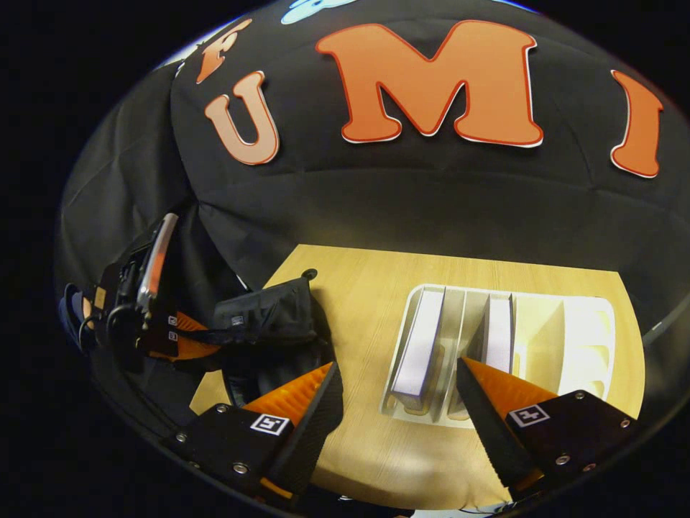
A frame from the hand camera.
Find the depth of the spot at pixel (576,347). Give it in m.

0.167

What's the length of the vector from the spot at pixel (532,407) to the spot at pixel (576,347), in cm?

26.5

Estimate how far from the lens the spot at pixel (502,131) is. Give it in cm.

25.5

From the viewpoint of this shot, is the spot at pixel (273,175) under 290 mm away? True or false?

False.

